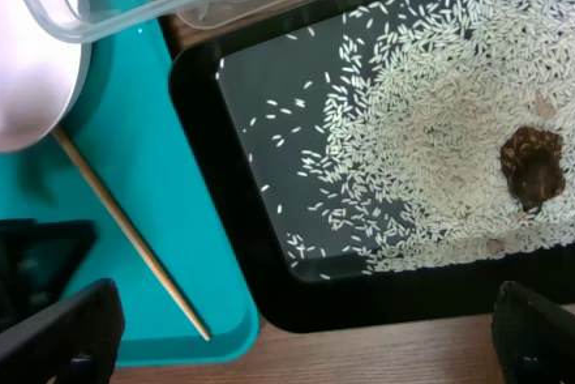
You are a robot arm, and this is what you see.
**Question:** how much further forward from the gripper tips to the teal tray at (121, 126)
Report lengths in millimetres. Digits only.
**Answer:** 205

**Question:** Tell me which way, left or right, the TCP should go for the teal tray at (121, 126).
**Answer:** left

